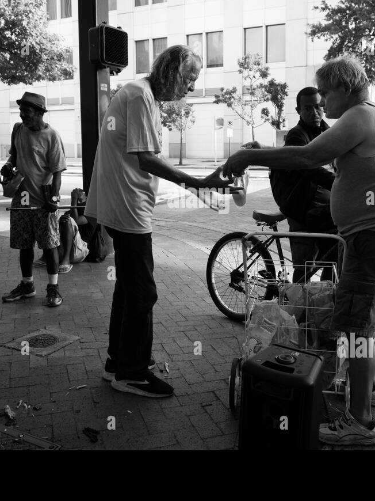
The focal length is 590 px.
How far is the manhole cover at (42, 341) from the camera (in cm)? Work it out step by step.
Edge pixels: (26, 340), (57, 340)
Real size ~ 23.9 cm
Size in pixels = 57 - 26 = 31 px
Distance = focal length * real size / size in pixels = 590 * 23.9 / 31 = 454.9 cm
